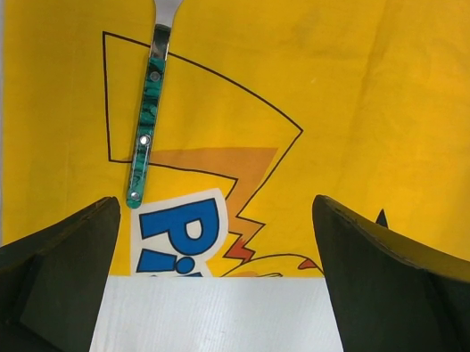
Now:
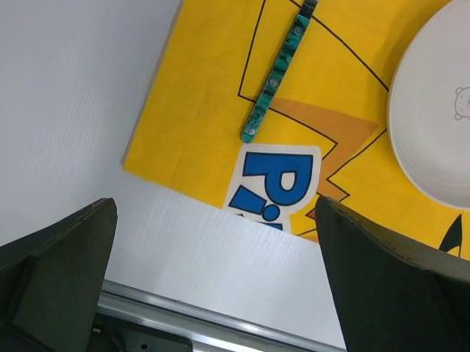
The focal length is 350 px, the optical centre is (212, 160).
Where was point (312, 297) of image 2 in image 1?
[252, 323]
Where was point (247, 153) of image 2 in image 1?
[140, 216]
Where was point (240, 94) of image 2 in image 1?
[111, 159]
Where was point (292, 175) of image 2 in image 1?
[196, 223]
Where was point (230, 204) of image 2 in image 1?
[138, 270]
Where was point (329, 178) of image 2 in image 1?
[239, 215]
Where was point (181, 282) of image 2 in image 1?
[113, 351]
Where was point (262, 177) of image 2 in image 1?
[165, 234]
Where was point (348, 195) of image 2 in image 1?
[263, 225]
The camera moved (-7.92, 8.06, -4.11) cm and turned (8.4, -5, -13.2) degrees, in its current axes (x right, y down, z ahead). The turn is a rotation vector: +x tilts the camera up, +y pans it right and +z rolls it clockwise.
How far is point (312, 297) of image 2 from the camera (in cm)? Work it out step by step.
In image 1: (252, 323)
Lens distortion: small
With the camera's turn undone = (252, 323) rotated by (-8.4, 5, 13.2) degrees = (239, 401)
Shift in y = 401 - 297 = 104 px
Pixels from centre = 401 - 160 = 241 px
Depth = (focal length * move down - pixels from centre * move ahead) / shift = (350 * 8.06 - 241 * (-4.11)) / 104 = (2821 - (-990.51)) / 104 = 3811.51 / 104 = 36.6 cm
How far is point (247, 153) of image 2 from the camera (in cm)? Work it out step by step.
In image 1: (140, 216)
Lens distortion: small
With the camera's turn undone = (140, 216) rotated by (-8.4, 5, 13.2) degrees = (152, 254)
Shift in y = 254 - 153 = 101 px
Pixels from centre = 254 - 160 = 94 px
Depth = (focal length * move down - pixels from centre * move ahead) / shift = (350 * 8.06 - 94 * (-4.11)) / 101 = (2821 - (-386.34)) / 101 = 3207.34 / 101 = 31.8 cm
